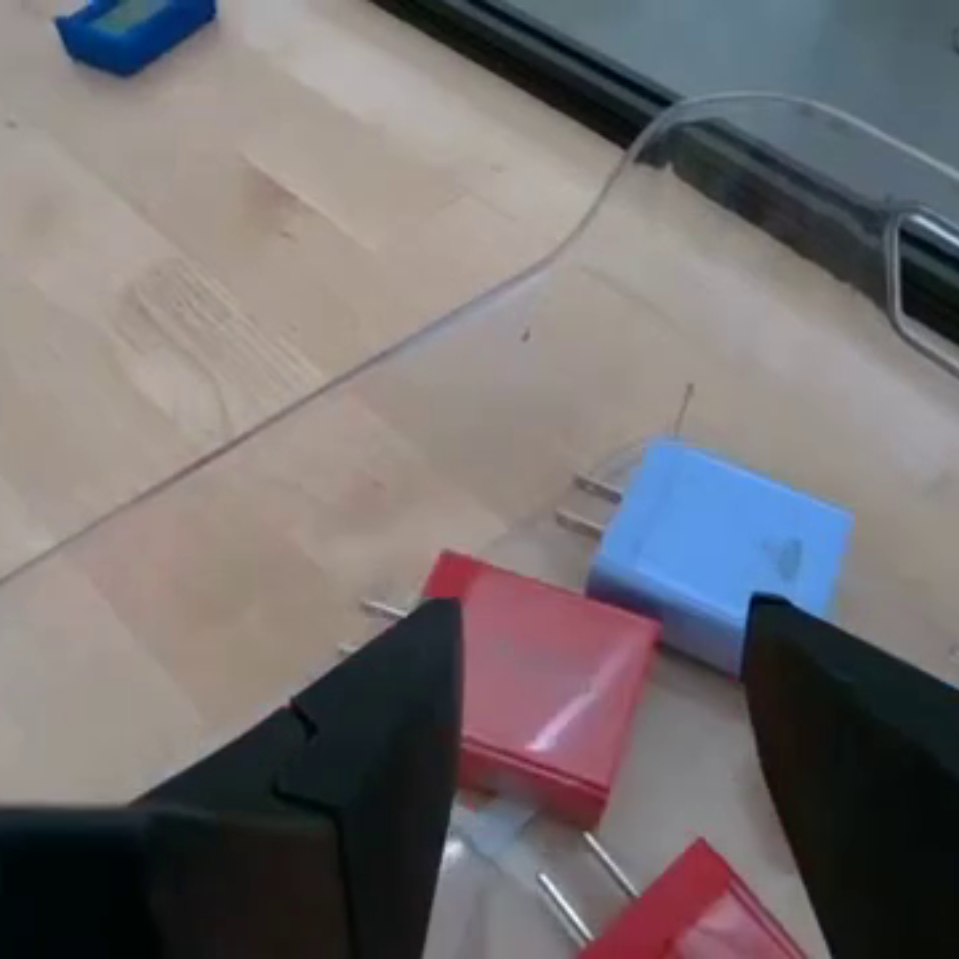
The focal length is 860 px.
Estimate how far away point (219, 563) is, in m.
0.24
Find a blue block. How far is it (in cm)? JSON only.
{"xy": [717, 534], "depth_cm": 21.6}
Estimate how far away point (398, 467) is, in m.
0.26
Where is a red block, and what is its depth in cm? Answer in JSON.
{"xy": [558, 651], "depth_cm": 19.6}
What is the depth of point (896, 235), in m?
0.30
